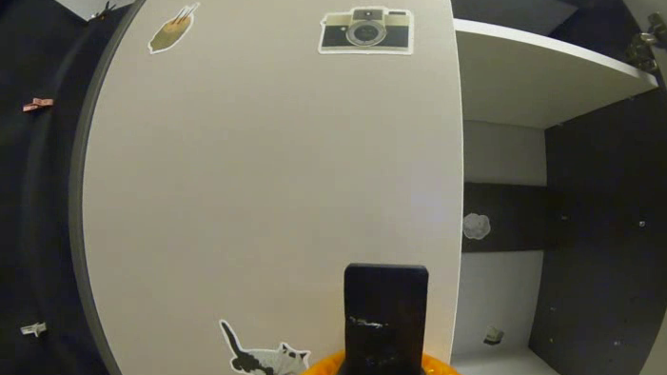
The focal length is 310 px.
The surface at (601, 97) sits 23.4 cm from the camera.
When the surface at (641, 258) and the surface at (317, 221) are compared by distance to the camera, the closer is the surface at (317, 221).
Comparing the surface at (618, 156) with the surface at (225, 78), the object at greater depth is the surface at (618, 156).
Along the camera's viewing axis, the surface at (557, 325) is 33.2 cm out.
The surface at (595, 283) lies at roughly 26.0 cm from the camera.
From the surface at (317, 221) to the surface at (641, 258) it is 31.8 cm.
